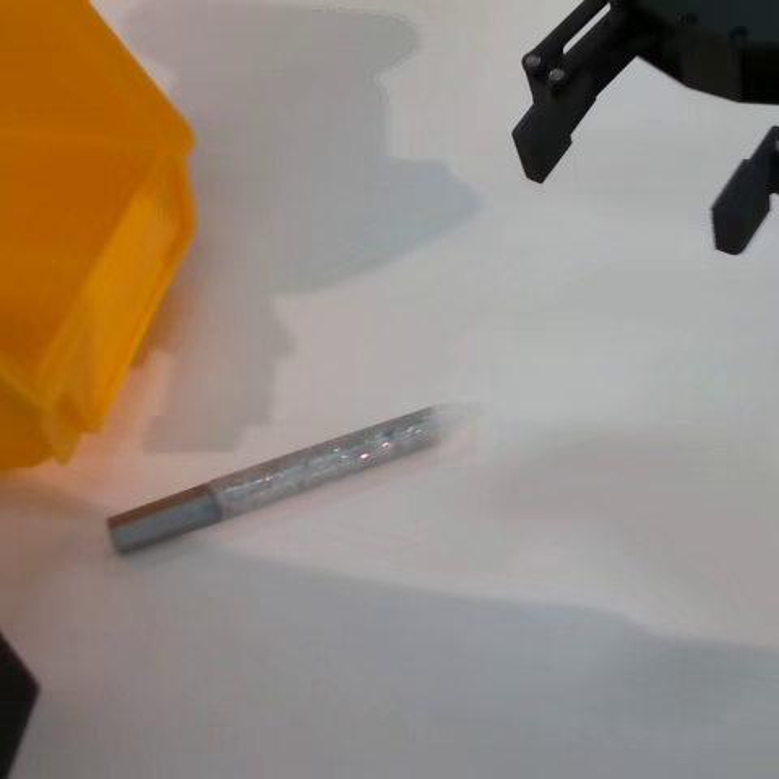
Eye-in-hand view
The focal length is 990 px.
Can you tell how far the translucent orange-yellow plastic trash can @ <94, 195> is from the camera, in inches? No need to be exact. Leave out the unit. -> 14
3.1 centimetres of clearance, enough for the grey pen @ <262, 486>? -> Yes.
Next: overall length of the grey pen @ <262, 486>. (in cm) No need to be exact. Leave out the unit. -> 12
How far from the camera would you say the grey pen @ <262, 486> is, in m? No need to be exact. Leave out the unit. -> 0.33
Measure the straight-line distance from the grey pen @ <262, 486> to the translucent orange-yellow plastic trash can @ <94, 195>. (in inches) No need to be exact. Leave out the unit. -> 5
